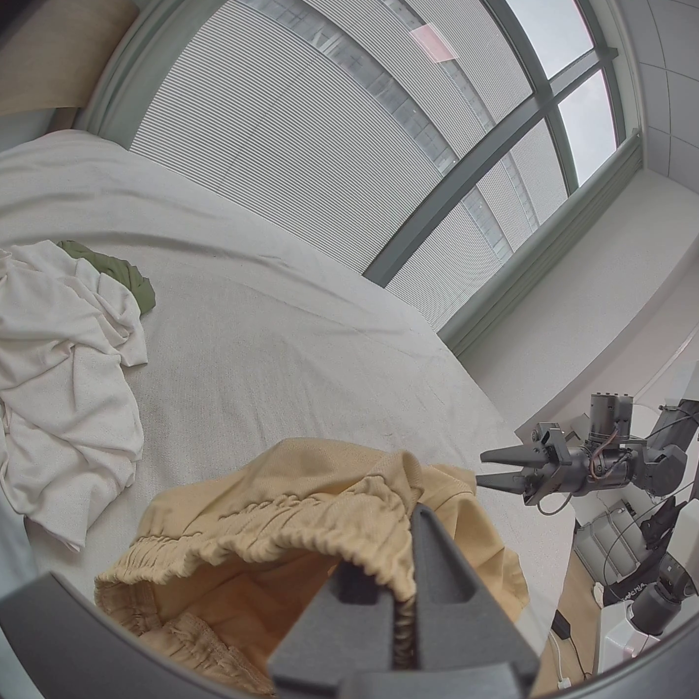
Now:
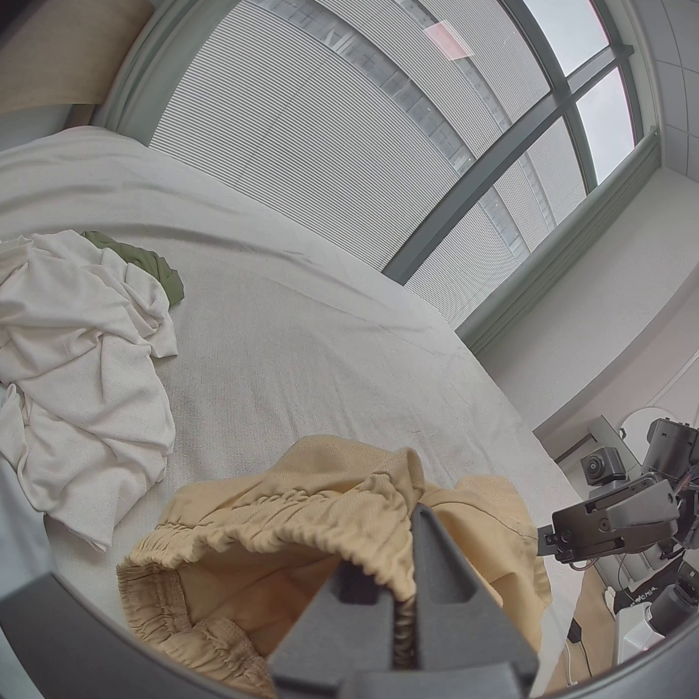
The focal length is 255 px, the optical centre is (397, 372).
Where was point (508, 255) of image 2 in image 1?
[491, 255]
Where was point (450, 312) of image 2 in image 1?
[433, 313]
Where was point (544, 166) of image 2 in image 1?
[527, 167]
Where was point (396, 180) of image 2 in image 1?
[376, 183]
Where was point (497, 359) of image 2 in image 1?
[480, 359]
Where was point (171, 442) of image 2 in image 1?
[139, 448]
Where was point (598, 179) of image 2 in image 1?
[579, 180]
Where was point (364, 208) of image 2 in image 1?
[344, 210]
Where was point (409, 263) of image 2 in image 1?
[390, 264]
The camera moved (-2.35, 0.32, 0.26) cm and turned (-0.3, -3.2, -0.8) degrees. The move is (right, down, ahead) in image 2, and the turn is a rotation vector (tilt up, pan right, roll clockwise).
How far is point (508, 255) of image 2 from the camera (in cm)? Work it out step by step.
In image 1: (491, 255)
Lens distortion: too large to triangulate
Depth by eye ≈ 158.5 cm
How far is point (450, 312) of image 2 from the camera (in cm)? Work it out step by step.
In image 1: (433, 313)
Lens distortion: small
With the camera's turn undone = (433, 313) rotated by (0.3, 3.2, 0.8) degrees = (449, 312)
Disparity in x = 449 - 450 = -1 px, too small to triangulate
Depth by eye ≈ 178.1 cm
